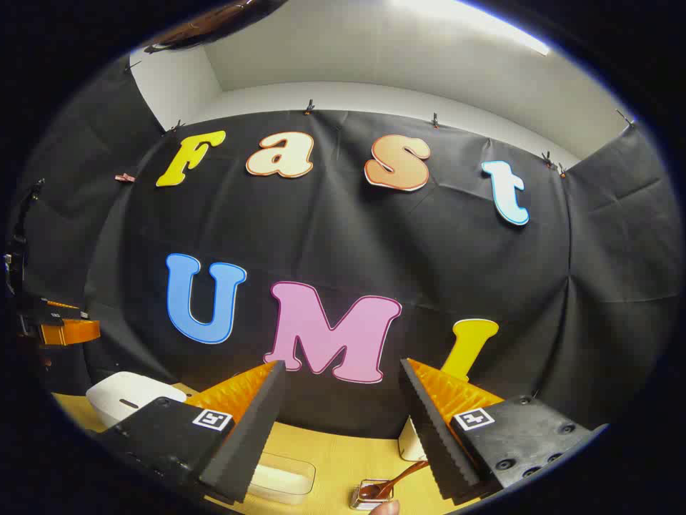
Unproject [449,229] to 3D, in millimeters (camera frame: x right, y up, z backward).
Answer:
(313, 96, -616)

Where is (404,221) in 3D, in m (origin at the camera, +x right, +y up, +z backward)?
(0.177, 0.118, -0.628)

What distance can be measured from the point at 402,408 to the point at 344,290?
0.49 m

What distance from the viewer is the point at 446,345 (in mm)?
573

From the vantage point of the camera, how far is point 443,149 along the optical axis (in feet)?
2.26

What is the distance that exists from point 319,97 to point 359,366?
124.8 cm

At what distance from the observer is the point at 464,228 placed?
0.61 metres

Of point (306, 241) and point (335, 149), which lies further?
point (335, 149)

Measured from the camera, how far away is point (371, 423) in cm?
57.1

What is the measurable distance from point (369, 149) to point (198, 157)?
0.66 m

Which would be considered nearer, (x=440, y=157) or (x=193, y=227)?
(x=193, y=227)

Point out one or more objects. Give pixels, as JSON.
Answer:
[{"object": "rice cooker", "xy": [126, 398]}, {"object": "worktop", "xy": [336, 448]}, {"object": "chopstick holder", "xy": [359, 501]}, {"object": "clear plastic container", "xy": [283, 480]}, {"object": "brown wooden spoon", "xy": [404, 475]}]

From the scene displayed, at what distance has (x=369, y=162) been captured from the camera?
675 mm

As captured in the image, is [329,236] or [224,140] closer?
[329,236]

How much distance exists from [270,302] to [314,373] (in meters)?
0.27

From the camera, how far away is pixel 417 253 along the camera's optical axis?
24.08 inches

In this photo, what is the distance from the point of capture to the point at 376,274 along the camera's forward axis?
0.61 metres

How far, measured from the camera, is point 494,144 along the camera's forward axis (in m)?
0.70
